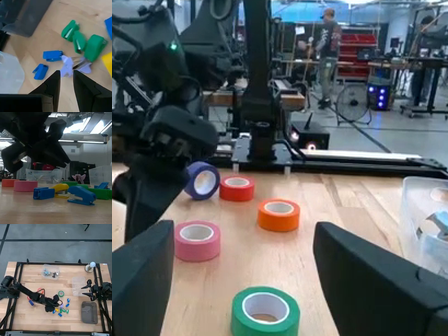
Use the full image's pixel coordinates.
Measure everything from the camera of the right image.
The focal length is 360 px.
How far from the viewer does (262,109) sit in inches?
27.88

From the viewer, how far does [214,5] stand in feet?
1.551

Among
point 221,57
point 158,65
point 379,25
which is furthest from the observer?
point 379,25

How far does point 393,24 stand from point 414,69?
628 mm

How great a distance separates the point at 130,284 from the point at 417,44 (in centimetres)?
531.7

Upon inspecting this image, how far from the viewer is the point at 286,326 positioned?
304 millimetres

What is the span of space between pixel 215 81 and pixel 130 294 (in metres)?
0.392

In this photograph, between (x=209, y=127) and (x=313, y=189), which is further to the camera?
(x=313, y=189)

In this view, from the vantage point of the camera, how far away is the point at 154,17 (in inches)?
13.67

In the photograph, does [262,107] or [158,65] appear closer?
[158,65]

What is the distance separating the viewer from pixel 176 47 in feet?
1.146

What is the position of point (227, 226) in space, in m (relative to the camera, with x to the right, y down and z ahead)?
(-0.078, 0.085, 0.513)

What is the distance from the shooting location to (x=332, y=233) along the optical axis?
0.097 metres

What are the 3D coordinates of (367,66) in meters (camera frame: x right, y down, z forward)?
(1.076, -1.287, 4.807)

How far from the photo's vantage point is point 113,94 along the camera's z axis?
738 millimetres

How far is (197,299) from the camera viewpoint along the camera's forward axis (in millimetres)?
353

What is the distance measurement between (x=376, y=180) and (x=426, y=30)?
4683 millimetres

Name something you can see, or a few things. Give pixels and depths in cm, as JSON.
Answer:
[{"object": "blue roll", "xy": [202, 178], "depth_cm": 60.0}]
